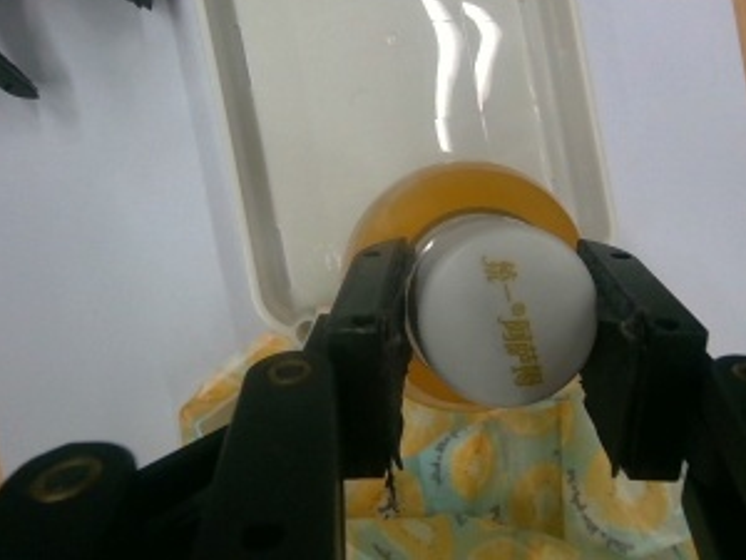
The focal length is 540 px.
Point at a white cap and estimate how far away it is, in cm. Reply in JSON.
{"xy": [501, 324], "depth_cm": 8.8}
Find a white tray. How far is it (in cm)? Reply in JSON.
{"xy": [404, 65], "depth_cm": 32.3}
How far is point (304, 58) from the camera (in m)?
0.309
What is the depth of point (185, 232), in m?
0.297
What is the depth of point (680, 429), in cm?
7.8
